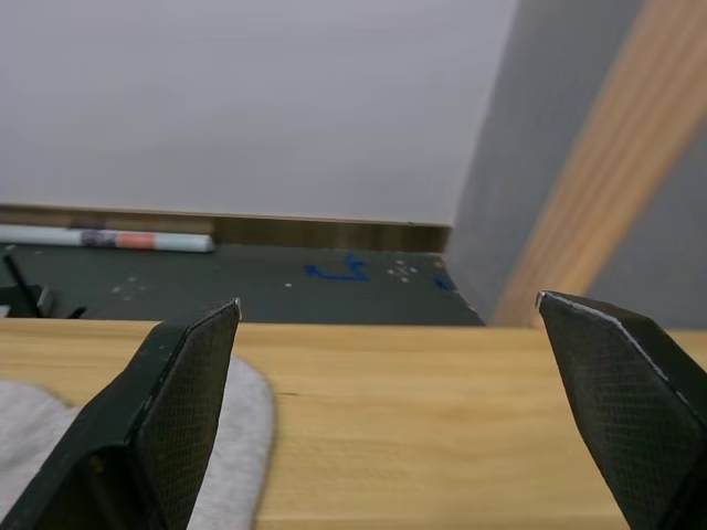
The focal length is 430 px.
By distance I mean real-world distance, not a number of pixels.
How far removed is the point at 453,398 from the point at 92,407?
0.565ft

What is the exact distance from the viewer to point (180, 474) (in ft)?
0.229

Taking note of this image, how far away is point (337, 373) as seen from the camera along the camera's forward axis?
21.2 centimetres

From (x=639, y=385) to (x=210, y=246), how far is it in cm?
115.0

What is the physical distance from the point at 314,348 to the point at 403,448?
0.066m

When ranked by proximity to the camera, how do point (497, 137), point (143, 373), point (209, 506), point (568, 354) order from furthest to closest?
1. point (497, 137)
2. point (209, 506)
3. point (568, 354)
4. point (143, 373)

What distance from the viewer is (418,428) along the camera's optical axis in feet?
0.635

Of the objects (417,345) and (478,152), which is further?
(478,152)

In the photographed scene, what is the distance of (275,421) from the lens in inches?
7.72

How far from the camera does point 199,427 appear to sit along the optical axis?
78 millimetres

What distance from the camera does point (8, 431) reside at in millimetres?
186

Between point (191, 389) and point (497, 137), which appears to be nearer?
point (191, 389)

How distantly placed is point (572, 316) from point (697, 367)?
2.6 cm

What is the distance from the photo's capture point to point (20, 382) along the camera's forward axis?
201 mm

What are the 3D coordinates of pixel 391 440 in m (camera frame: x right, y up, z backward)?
(0.017, -0.079, -0.189)

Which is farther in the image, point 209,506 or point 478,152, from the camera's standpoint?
point 478,152

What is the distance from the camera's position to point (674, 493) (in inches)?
2.44

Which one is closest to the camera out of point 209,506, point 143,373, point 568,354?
point 143,373

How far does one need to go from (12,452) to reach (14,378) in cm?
4.1

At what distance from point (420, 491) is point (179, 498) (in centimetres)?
13.1

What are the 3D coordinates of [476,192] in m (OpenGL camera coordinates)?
(0.274, 0.154, -0.960)

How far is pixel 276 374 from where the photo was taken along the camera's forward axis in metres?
0.211

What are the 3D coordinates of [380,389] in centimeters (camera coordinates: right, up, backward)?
(1.3, -6.1, -20.6)
